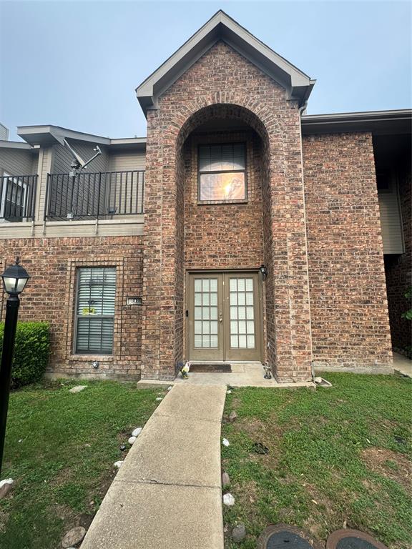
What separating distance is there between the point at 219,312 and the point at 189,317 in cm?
76

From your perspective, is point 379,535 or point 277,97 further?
point 277,97

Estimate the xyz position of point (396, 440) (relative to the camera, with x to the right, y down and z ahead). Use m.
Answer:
(2.38, 2.08, 3.11)

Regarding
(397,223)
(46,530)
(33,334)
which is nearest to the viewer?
(46,530)

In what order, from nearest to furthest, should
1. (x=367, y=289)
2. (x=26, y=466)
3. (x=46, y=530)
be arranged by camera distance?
(x=46, y=530) → (x=26, y=466) → (x=367, y=289)

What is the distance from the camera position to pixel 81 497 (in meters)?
2.20

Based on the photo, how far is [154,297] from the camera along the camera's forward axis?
16.9 feet

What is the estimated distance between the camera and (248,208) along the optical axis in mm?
6250

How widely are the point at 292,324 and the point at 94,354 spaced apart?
429cm

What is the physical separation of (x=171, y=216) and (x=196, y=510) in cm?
461

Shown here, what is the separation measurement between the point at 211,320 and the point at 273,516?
14.0ft

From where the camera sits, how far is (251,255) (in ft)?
20.1

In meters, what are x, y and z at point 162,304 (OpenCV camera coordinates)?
(-0.91, 0.63, 5.14)

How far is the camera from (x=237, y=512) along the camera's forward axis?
6.84 ft

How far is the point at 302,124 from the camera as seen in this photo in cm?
619

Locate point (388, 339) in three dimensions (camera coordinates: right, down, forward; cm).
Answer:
(425, 152, 579)

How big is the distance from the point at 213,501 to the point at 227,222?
17.3 ft

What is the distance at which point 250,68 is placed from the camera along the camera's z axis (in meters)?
5.64

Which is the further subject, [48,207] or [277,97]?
[48,207]

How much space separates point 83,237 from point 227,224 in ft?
11.3

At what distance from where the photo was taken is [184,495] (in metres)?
2.22

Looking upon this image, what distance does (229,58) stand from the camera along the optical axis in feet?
18.8

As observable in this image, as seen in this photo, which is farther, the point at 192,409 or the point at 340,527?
the point at 192,409
